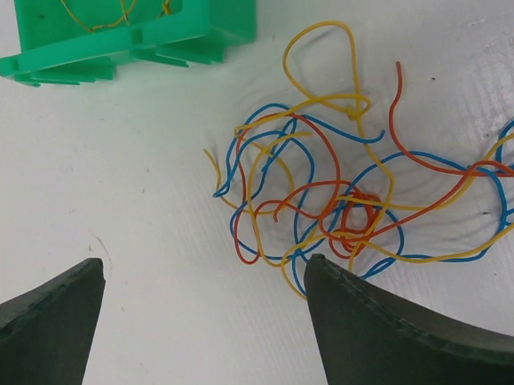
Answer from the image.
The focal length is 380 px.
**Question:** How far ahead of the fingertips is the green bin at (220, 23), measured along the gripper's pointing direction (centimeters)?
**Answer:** Approximately 9.9cm.

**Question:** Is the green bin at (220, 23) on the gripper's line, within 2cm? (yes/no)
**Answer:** No.

